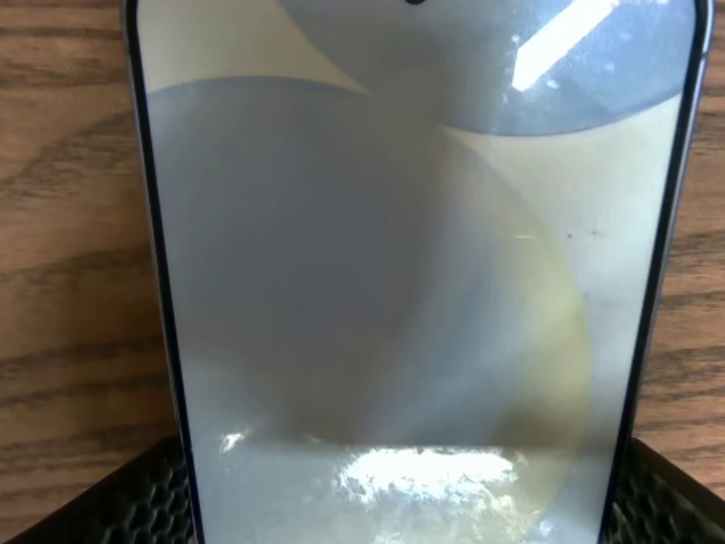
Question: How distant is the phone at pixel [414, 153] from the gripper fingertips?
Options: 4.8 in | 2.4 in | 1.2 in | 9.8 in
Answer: 2.4 in

